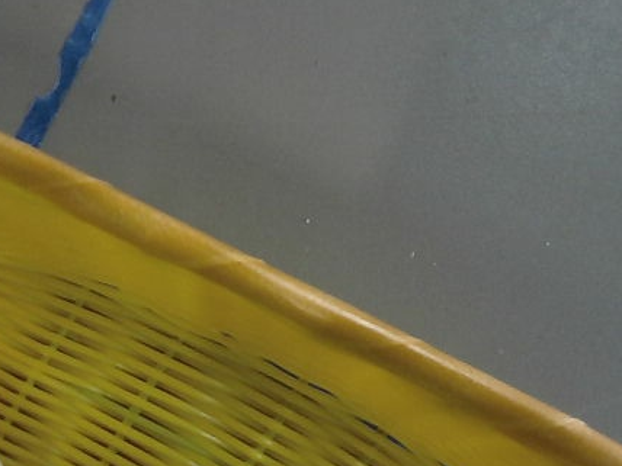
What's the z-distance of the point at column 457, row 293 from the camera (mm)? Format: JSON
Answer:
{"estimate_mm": 229}
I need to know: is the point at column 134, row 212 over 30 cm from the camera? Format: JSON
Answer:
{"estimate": false}
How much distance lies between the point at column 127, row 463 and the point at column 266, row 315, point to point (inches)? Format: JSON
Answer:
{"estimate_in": 3.5}
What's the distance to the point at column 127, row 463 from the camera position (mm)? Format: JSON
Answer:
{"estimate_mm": 222}
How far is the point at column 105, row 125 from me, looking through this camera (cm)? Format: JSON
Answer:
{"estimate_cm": 24.7}
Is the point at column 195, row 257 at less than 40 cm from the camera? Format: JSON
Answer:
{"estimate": true}
